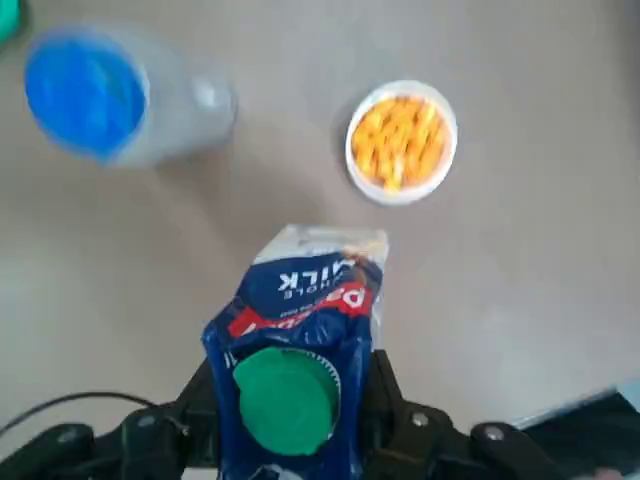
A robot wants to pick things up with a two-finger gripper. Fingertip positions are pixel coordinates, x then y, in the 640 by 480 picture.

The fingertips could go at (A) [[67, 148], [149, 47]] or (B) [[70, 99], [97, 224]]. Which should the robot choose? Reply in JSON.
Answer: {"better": "A", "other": "finger_hits_object"}

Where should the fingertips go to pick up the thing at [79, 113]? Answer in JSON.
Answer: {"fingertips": [[108, 23], [122, 173]]}

